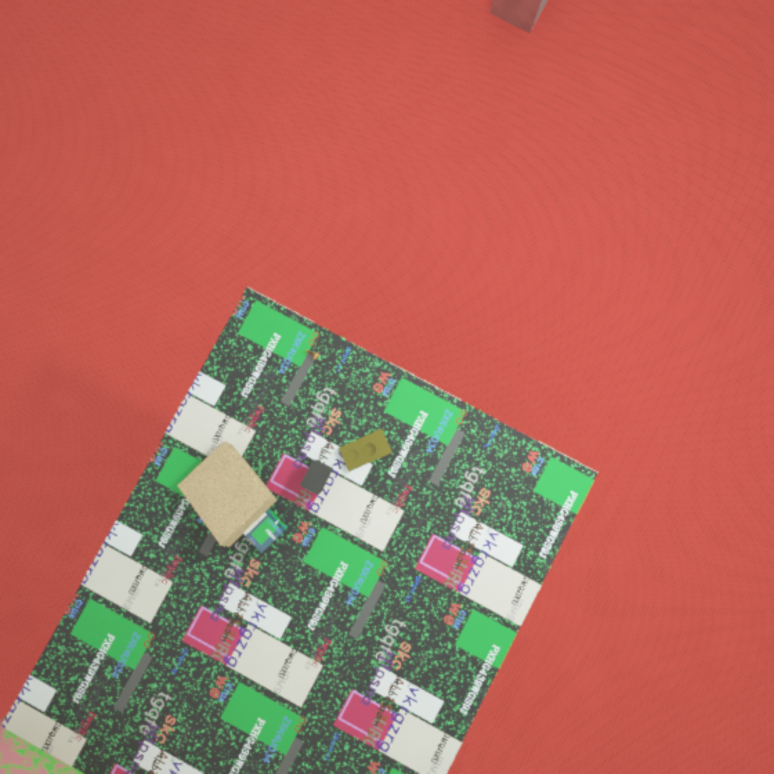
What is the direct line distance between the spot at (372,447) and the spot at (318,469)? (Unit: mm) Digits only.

106

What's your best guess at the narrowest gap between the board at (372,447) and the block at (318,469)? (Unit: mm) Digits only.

23

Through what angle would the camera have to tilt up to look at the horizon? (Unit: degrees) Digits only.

86

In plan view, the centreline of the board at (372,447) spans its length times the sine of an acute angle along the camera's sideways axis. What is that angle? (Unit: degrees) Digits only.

69

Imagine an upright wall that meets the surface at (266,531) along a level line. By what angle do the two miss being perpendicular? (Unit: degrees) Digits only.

0

